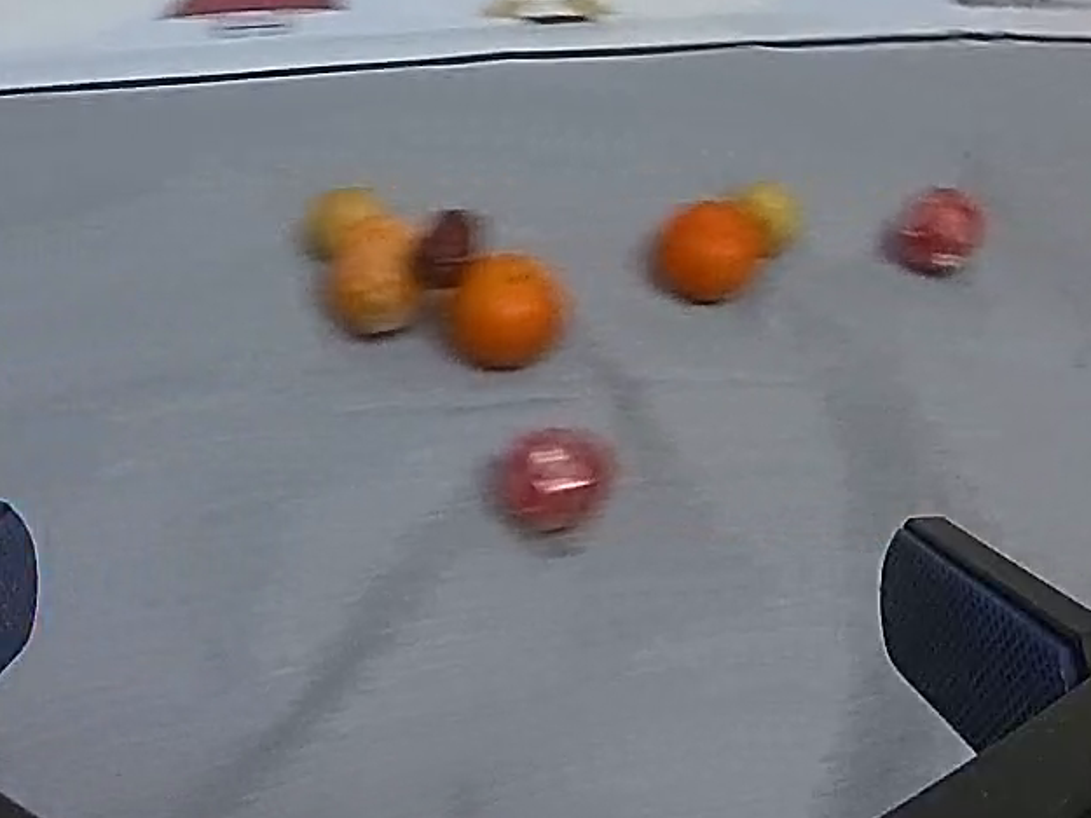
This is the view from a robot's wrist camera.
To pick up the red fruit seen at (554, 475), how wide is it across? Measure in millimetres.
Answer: 34 mm.
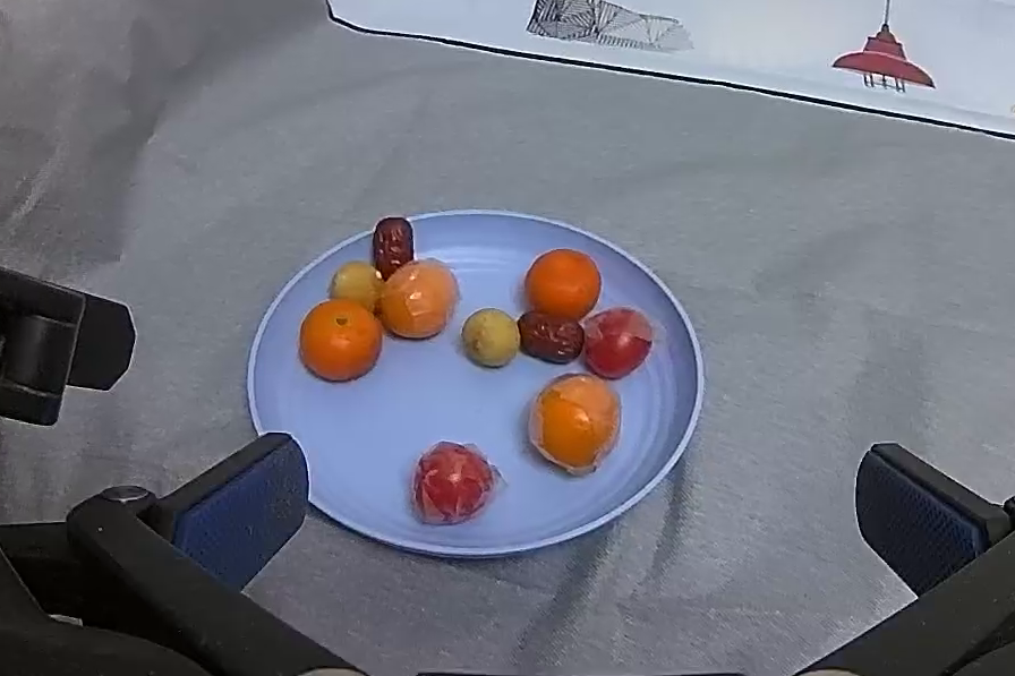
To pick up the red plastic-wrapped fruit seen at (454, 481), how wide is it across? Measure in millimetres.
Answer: 33 mm.
